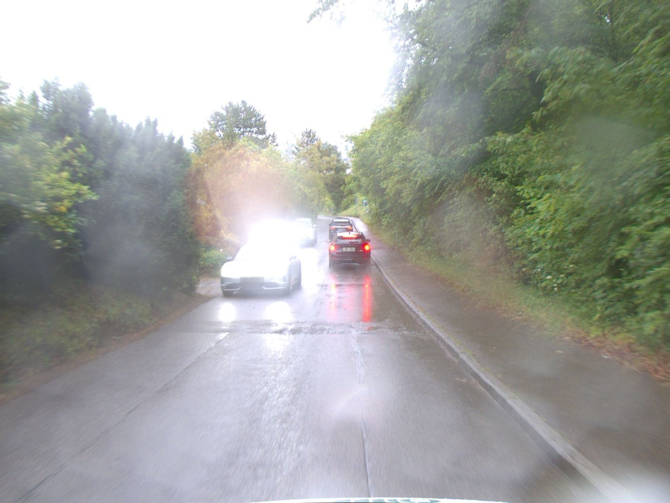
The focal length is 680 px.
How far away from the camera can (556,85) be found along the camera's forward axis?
9.35 m

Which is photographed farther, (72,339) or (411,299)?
(411,299)

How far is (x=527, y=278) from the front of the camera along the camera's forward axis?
48.1 feet

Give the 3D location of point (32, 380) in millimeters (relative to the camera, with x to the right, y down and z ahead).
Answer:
(-3337, 1359, 7567)

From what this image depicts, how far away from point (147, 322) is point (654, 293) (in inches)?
327

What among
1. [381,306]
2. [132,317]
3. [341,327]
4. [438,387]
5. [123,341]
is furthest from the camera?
[381,306]

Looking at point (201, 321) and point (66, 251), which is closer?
point (66, 251)

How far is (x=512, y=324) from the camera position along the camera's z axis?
1119cm

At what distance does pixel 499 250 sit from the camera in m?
16.7

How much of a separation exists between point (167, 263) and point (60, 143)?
3.11 m

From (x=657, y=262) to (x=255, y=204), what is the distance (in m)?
32.2

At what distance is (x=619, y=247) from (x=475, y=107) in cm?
1081

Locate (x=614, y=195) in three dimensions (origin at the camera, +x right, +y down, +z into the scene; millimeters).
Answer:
(3568, -676, 8549)

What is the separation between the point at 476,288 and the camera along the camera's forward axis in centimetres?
1647

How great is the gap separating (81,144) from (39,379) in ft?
13.5

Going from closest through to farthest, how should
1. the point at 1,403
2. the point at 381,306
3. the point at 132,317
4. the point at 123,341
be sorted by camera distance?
the point at 1,403 < the point at 123,341 < the point at 132,317 < the point at 381,306

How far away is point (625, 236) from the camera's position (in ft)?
29.4

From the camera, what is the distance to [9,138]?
7074 mm

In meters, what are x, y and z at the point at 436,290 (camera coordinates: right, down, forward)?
(2.70, 1.00, 17.98)

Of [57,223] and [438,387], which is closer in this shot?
[438,387]

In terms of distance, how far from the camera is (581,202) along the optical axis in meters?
10.1

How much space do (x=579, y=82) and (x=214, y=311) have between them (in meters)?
9.16

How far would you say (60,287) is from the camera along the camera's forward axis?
10690 millimetres
